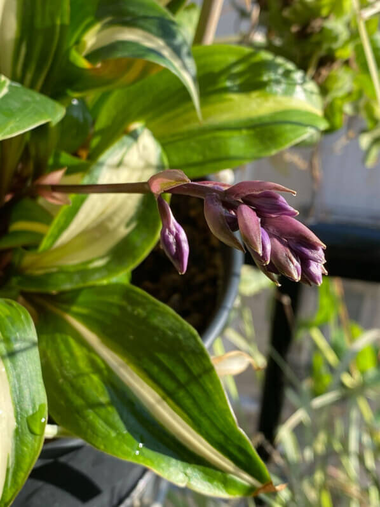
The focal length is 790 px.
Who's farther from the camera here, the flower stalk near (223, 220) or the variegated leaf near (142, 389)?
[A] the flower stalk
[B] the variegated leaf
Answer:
B
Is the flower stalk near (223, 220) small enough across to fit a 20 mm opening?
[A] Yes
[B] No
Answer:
B
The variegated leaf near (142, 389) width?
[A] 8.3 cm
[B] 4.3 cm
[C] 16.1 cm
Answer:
A
